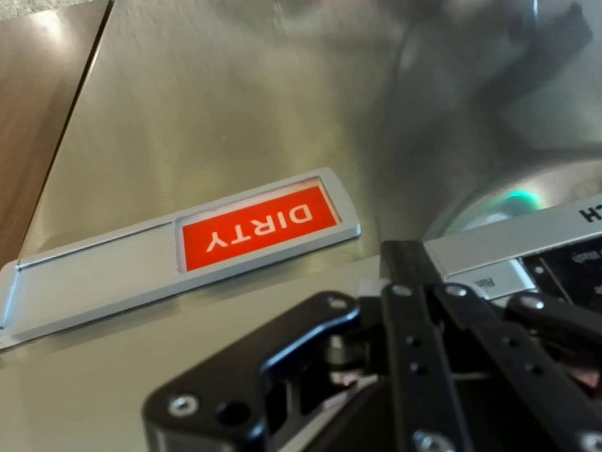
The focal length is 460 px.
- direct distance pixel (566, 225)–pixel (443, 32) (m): 0.24
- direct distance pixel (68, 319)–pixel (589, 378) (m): 0.20
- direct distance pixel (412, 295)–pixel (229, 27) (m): 0.41
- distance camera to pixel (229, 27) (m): 0.46
